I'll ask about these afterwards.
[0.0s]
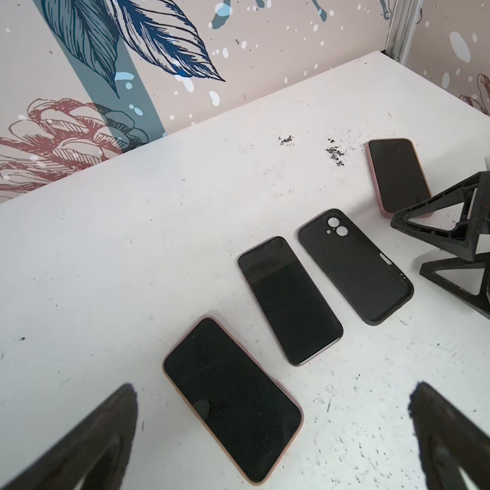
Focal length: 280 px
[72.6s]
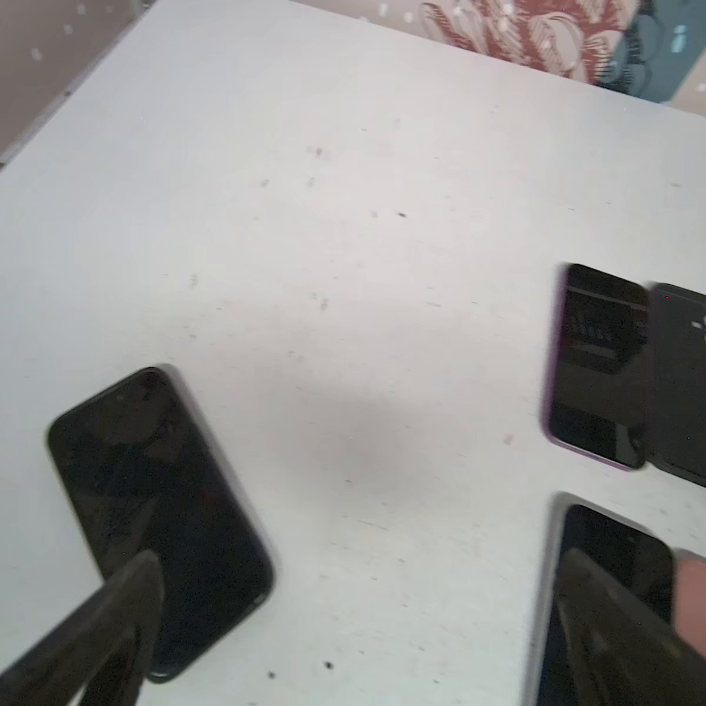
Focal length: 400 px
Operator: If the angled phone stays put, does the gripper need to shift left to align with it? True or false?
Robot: False.
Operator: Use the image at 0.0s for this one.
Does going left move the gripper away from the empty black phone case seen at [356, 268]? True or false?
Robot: True.
